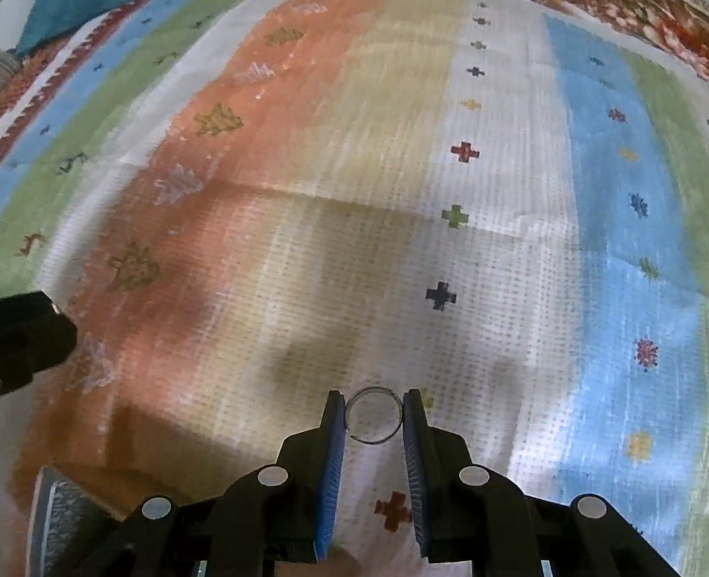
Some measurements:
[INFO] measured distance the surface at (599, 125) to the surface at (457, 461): 32.7 centimetres
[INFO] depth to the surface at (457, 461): 8.4 centimetres
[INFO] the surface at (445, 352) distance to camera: 19.1 centimetres
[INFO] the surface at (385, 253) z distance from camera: 21.8 centimetres
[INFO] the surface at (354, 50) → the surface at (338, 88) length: 6.4 centimetres
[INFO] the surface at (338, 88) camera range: 28.6 centimetres
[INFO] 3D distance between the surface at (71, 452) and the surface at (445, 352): 22.7 centimetres
